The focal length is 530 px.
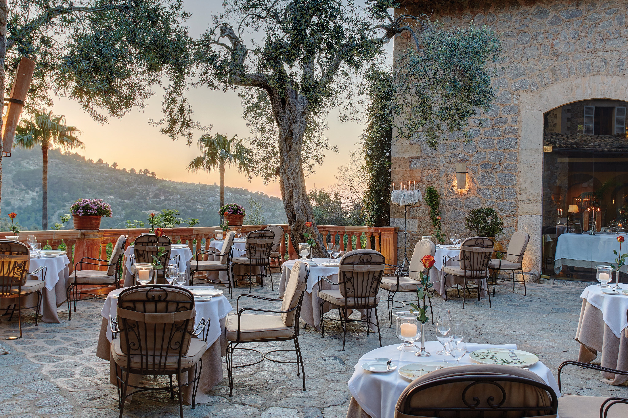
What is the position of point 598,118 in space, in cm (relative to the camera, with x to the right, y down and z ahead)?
(528, -167, 965)

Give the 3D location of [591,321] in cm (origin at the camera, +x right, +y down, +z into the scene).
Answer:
(230, 93, 428)

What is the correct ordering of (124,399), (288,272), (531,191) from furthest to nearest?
1. (531,191)
2. (288,272)
3. (124,399)

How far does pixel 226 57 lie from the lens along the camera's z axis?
767cm

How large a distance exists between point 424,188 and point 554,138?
2.60m

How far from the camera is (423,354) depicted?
2498 mm

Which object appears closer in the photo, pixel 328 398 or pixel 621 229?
pixel 328 398

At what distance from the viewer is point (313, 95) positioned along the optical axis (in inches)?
299

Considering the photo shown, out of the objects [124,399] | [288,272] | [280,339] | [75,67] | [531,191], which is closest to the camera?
[124,399]

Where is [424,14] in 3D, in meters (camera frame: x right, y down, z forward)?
(2.08, -3.65, 9.92)

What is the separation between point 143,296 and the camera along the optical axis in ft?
10.4

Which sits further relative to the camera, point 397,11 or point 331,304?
point 397,11

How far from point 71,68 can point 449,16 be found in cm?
750

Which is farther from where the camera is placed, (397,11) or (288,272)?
(397,11)

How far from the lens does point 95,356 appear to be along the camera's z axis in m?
4.80

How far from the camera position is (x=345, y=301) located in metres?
5.21

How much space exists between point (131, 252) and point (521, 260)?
6003 mm

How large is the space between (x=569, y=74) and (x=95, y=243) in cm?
849

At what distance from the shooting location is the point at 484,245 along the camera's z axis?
23.7 ft

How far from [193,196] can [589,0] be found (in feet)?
54.4

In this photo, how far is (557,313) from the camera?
6.76 m

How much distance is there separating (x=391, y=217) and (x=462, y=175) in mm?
1633

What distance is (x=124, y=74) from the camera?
5760 millimetres
